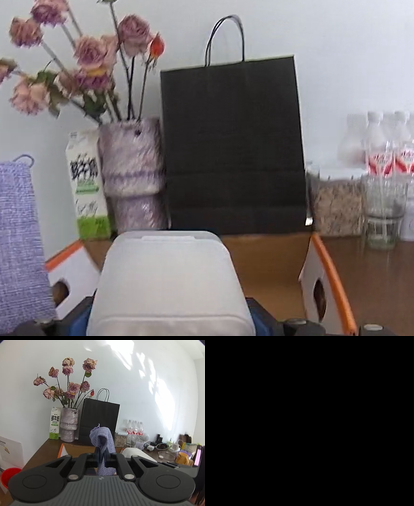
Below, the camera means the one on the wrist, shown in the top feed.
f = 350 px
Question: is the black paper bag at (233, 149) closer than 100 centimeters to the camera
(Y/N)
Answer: Y

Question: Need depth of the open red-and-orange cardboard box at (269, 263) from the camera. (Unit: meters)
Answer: I'd say 0.449 meters.

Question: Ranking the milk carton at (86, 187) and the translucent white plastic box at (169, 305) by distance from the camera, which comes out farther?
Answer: The milk carton, it's more distant.

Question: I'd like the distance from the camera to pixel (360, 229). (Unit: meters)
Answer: About 0.602 meters from the camera.

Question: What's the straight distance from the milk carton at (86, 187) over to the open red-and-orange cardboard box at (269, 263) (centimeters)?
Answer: Roughly 43.6 centimeters.

